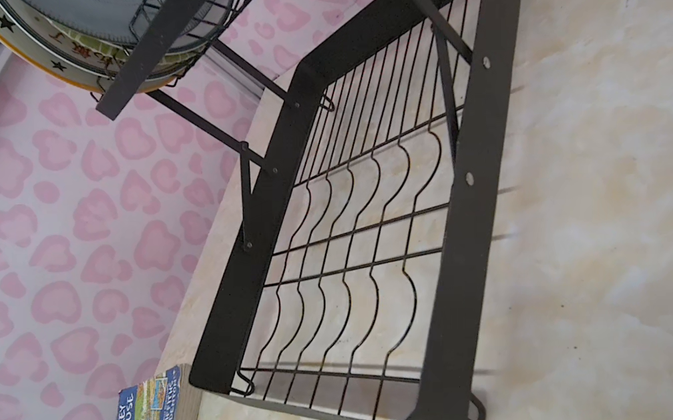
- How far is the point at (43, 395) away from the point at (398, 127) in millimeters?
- 665 mm.
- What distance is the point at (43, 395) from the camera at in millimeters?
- 664 mm.
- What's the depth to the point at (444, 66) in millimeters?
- 323 mm.
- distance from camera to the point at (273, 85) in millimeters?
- 571 mm.
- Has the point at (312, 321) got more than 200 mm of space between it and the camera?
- Yes.
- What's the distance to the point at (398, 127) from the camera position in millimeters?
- 471 mm.
